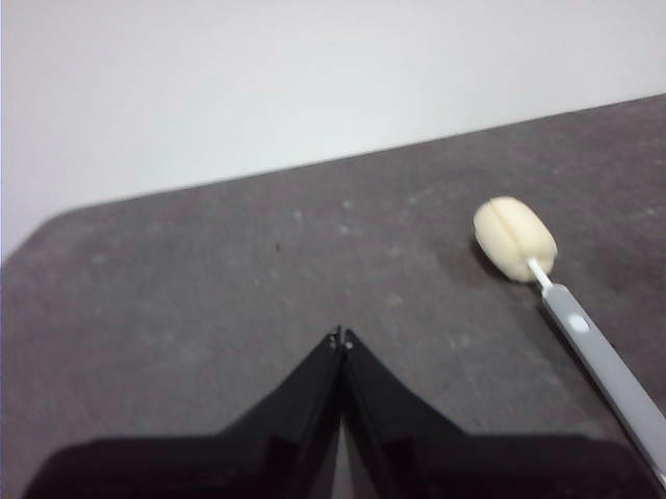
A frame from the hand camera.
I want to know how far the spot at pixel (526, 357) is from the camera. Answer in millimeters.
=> 318mm
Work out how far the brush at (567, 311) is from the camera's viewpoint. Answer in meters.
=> 0.320m
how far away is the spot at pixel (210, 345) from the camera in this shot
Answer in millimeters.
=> 378mm
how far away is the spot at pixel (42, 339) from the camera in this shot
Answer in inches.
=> 16.5in
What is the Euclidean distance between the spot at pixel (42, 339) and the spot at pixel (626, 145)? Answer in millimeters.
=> 697mm
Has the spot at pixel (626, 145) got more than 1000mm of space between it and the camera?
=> No
